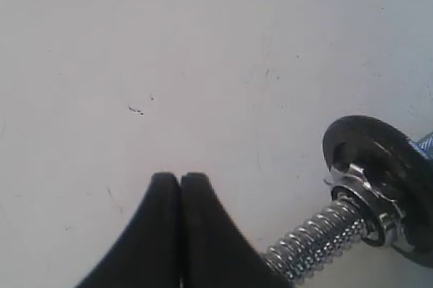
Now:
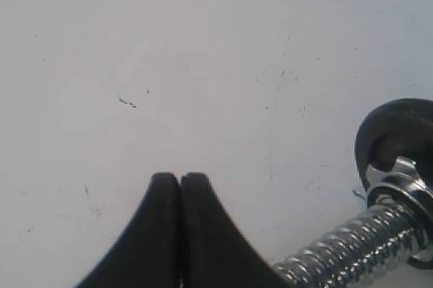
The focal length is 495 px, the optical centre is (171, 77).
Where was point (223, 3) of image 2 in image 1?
[213, 5]
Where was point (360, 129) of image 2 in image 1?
[325, 136]
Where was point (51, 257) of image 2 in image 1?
[88, 250]
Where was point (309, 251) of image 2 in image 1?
[283, 242]
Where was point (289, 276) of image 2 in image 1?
[267, 264]
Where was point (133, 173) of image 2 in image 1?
[146, 175]
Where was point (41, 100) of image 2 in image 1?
[63, 113]
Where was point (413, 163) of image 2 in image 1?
[361, 169]
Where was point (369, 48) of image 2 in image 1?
[342, 43]
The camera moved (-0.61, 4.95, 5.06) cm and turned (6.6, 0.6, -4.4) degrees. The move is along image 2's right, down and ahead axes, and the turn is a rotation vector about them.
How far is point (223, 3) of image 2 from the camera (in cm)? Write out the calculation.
In image 1: (213, 5)
Lens distortion: small
With the camera's turn undone = (213, 5) rotated by (-6.6, -0.6, 4.4) degrees = (211, 66)
Disparity in y = 66 - 3 = 63 px
Pixels from centre = 66 - 77 = -11 px
Depth = (focal length * move down - pixels from centre * move ahead) / disparity = (495 * 4.95 - (-11) * 5.06) / 63 = (2450.25 - (-55.66)) / 63 = 2505.91 / 63 = 39.8 cm
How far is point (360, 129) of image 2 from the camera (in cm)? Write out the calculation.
In image 1: (325, 136)
Lens distortion: small
With the camera's turn undone = (325, 136) rotated by (-6.6, -0.6, 4.4) degrees = (315, 206)
Disparity in y = 206 - 129 = 77 px
Pixels from centre = 206 - 77 = 129 px
Depth = (focal length * move down - pixels from centre * move ahead) / disparity = (495 * 4.95 - 129 * 5.06) / 77 = (2450.25 - 652.74) / 77 = 1797.51 / 77 = 23.3 cm
